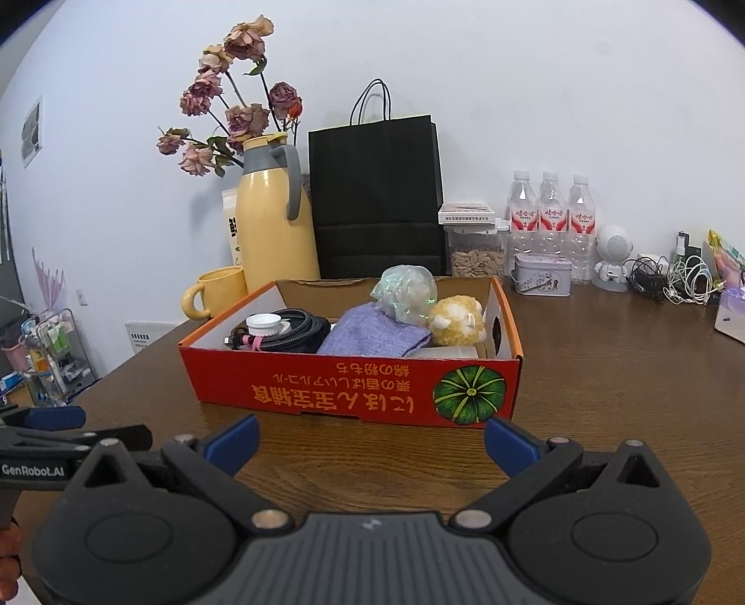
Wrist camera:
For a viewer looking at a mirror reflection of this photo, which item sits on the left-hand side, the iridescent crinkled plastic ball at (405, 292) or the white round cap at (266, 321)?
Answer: The iridescent crinkled plastic ball.
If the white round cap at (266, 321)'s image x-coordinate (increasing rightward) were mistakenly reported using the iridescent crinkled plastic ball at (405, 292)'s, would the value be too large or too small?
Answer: Too large.
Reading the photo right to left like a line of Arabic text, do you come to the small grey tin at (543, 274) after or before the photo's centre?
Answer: Before.
